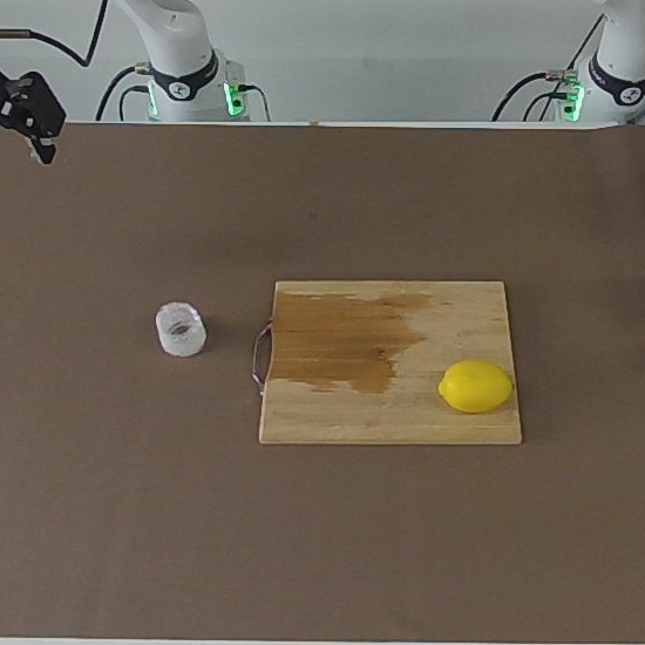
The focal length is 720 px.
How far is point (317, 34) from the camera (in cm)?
184.8
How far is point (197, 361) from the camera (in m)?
0.97
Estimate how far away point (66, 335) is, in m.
0.99
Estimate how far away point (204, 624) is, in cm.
78.7
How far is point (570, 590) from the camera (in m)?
0.81
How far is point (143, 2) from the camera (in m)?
1.16
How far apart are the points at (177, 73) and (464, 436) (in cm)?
81.4
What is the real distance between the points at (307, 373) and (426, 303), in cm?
19.5
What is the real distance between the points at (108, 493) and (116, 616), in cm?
14.0
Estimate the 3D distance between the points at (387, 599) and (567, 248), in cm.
56.6
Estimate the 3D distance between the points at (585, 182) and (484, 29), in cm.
81.9
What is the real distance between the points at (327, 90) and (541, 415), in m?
1.32
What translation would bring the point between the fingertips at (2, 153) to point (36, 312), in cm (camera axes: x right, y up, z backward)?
-10.9, -18.3, -29.1
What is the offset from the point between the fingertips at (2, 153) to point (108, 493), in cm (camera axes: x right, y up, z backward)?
5.1, -38.9, -14.1
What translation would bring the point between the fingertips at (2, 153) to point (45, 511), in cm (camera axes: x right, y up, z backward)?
-2.0, -40.8, -12.9
